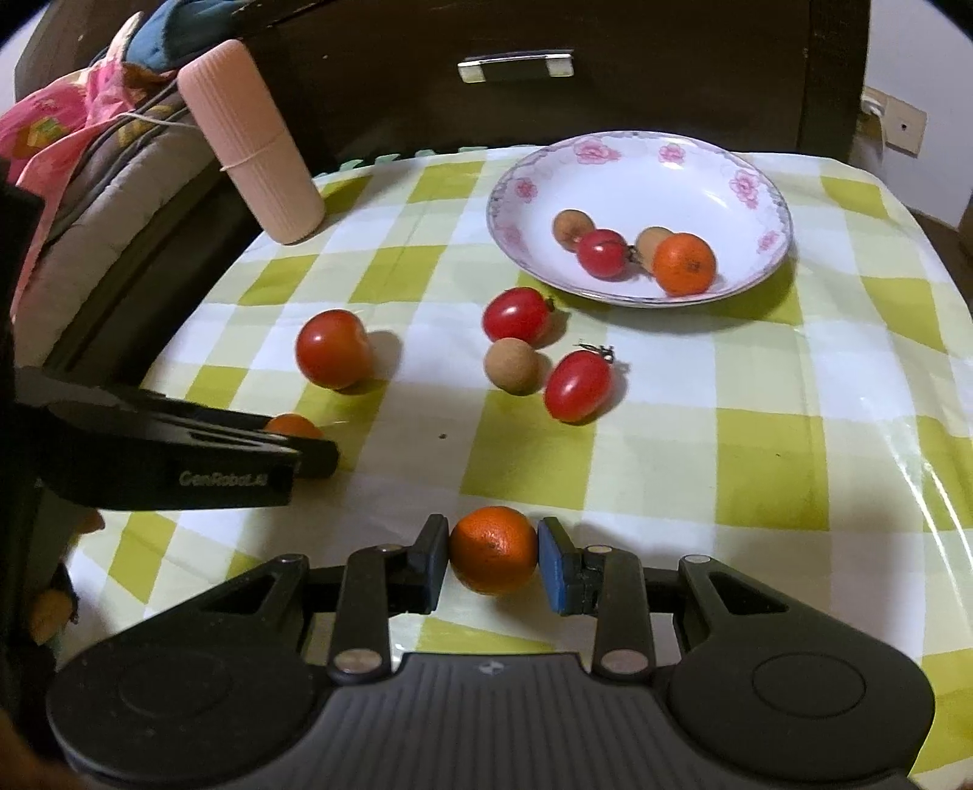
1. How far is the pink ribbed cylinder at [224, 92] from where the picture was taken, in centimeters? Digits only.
21.3
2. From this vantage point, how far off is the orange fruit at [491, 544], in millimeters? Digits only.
133
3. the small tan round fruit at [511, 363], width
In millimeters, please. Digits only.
27
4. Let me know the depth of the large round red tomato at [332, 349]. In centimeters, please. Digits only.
22.1
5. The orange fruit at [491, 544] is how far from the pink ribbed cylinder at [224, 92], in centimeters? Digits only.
33.8
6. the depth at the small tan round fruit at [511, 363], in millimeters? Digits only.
211
